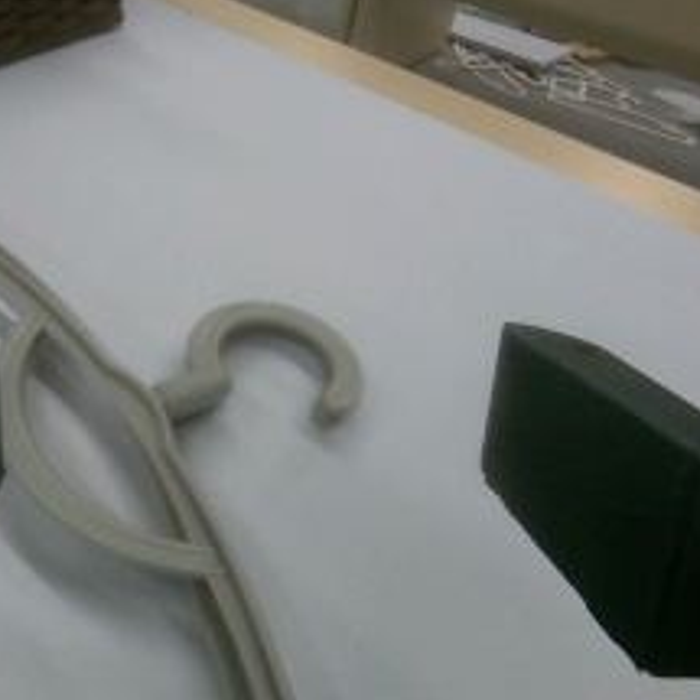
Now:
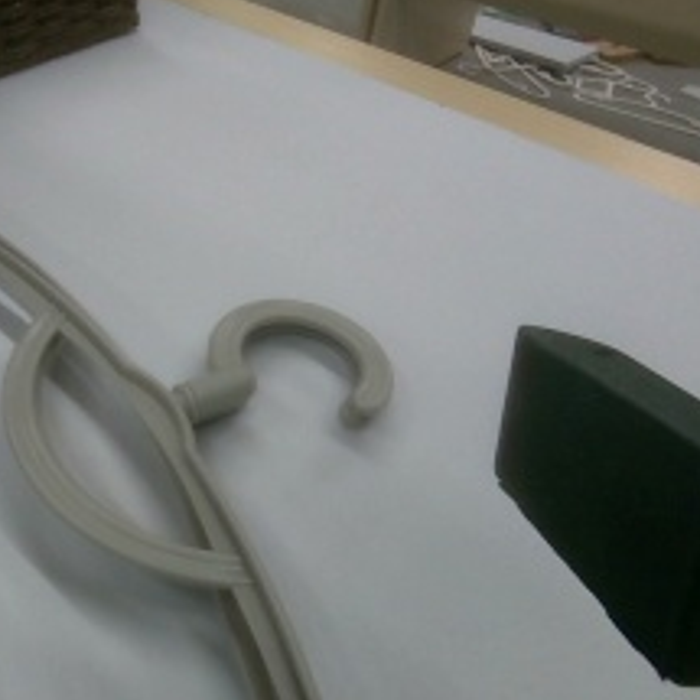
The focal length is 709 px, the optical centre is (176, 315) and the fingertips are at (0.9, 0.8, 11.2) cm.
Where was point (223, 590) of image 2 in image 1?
[198, 580]
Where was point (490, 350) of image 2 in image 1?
[457, 352]
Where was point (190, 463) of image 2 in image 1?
[168, 459]
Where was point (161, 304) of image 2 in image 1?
[142, 303]
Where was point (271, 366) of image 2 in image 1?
[247, 365]
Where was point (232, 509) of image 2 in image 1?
[208, 503]
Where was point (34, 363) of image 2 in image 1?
[20, 359]
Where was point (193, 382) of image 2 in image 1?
[172, 380]
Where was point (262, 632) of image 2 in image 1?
[235, 620]
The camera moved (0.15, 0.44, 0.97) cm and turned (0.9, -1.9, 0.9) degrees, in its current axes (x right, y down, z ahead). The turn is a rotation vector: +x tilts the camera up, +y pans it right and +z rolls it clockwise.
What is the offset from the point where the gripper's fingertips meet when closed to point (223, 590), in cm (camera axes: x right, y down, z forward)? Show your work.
Match in image 1: (198, 580)
Lens distortion: small
Without the rotation = (198, 580) rotated by (-0.9, 1.9, -0.9) degrees = (226, 593)
Parallax in x = 226 - 223 = 3 px, too small to triangulate
Depth ≈ 19.1 cm
Right of the camera = (x - centre x) * depth / focal length = (223 - 176) * 19.1 / 709 = 1.3 cm
Down from the camera = (y - centre y) * depth / focal length = (590 - 315) * 19.1 / 709 = 7.4 cm
From the fingertips = (right, down, depth) - fingertips = (1.3, 7.4, 19.1) - (0.9, 0.8, 11.2) = (0.4, 6.6, 7.9) cm
Between the fingers? no
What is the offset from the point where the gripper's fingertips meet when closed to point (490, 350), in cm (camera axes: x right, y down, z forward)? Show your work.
Match in image 1: (457, 352)
Lens distortion: small
Without the rotation = (457, 352) rotated by (-0.9, 1.9, -0.9) degrees = (485, 359)
Parallax in y = 359 - 350 = 9 px, too small to triangulate
Depth ≈ 27.2 cm
Right of the camera = (x - centre x) * depth / focal length = (490 - 176) * 27.2 / 709 = 12.0 cm
Down from the camera = (y - centre y) * depth / focal length = (350 - 315) * 27.2 / 709 = 1.3 cm
From the fingertips = (right, down, depth) - fingertips = (12.0, 1.3, 27.2) - (0.9, 0.8, 11.2) = (11.1, 0.5, 16.0) cm
Between the fingers? no
